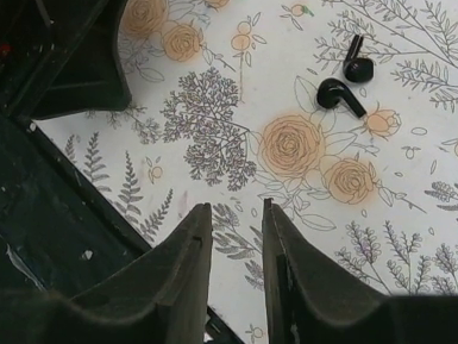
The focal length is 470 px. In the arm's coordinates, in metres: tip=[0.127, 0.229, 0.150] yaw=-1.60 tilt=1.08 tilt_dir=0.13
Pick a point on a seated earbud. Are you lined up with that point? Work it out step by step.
Seated earbud: at (331, 92)
Spot straight below the gripper: (307, 227)
Offset right in the picture: about 0.019 m
Offset up in the picture: about 0.078 m
Picture right, in the arm's axes = (cos(yaw), sin(yaw)) = (cos(-1.60), sin(-1.60)) = (-0.029, -1.000)
Picture up, in the arm's axes = (-sin(yaw), cos(yaw)) = (1.000, -0.029)
Move = offset right * picture right + offset up * picture up = 0.019 * (-0.029, -1.000) + 0.078 * (1.000, -0.029) = (0.077, -0.021) m
Goal = tip + move = (0.127, 0.229) + (0.077, -0.021) = (0.204, 0.208) m
Distance to move = sqrt(0.077^2 + (-0.021)^2) = 0.080 m
Lined up (within 0.02 m)? 0.080 >= 0.02, so no
